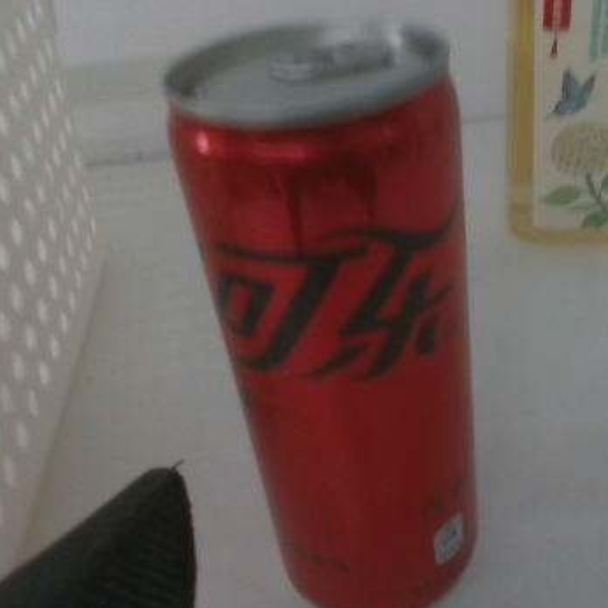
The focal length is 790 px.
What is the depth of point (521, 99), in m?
0.323
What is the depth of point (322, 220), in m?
0.136
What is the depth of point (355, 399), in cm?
16.1
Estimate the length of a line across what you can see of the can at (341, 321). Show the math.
Actual span ≈ 5.1 cm
Endpoints: (222, 331), (465, 312)
Apparent span = sqrt((465 - 222)^2 + (331 - 312)^2) = 244 px
